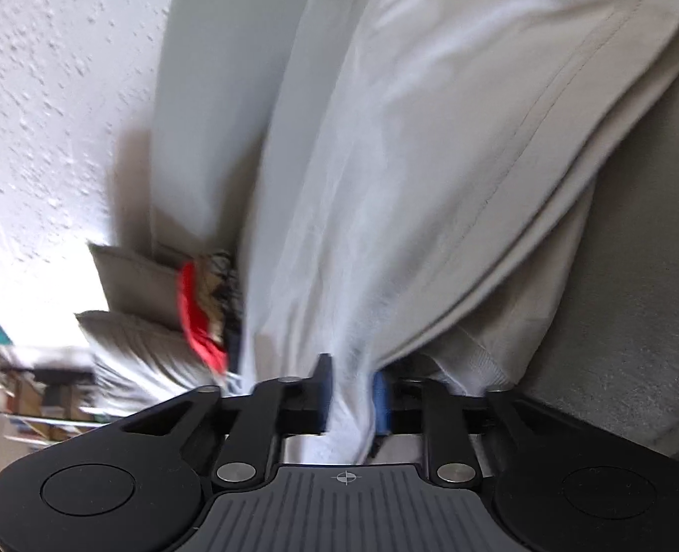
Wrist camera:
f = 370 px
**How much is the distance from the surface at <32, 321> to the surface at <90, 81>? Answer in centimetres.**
Around 125.0 cm, point to point.

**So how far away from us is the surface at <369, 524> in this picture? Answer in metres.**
Somewhere near 0.046 m.

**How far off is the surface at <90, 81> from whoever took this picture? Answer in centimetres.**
Close to 61.7 cm.

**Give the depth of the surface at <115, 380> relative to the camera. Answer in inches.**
The camera is 40.7 in from the surface at <115, 380>.

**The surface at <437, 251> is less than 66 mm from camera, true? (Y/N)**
N

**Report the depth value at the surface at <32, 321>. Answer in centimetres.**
126.9 cm.

